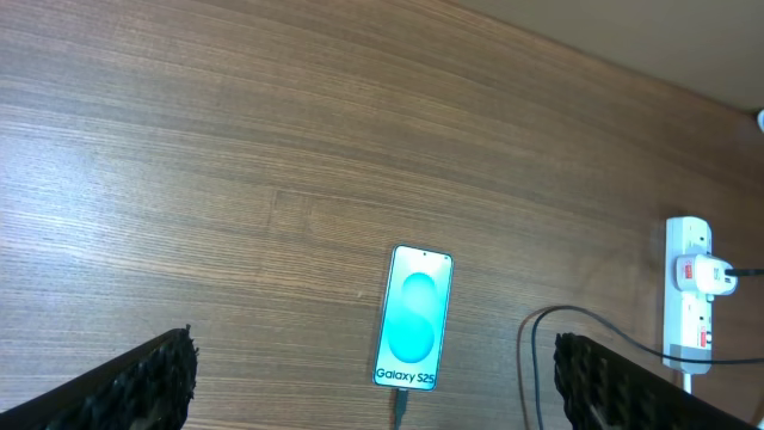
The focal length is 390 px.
Determine the axial distance between the fingertips and the phone.
Answer: 24.5 cm
Looking at the image, how far left or right of the fingertips is the phone?
Answer: 3.1 cm right
